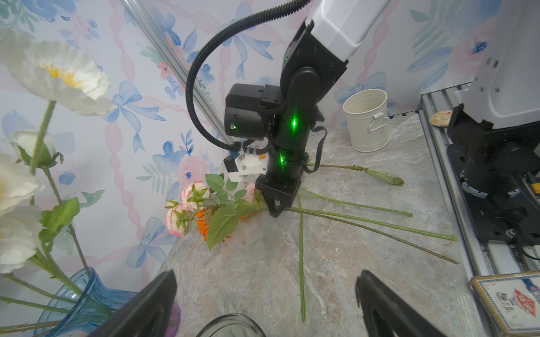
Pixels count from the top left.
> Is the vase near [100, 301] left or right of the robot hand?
left
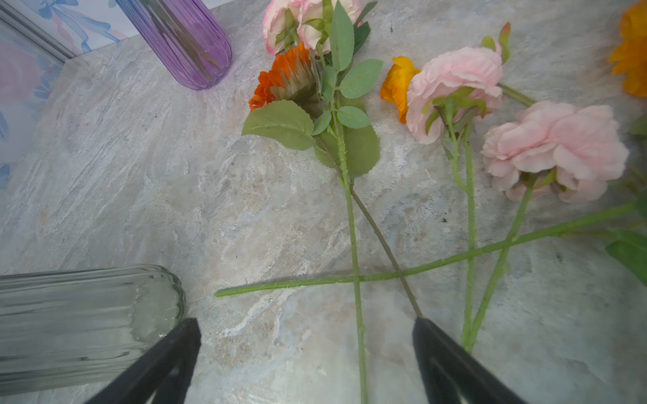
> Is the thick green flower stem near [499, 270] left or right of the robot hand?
right
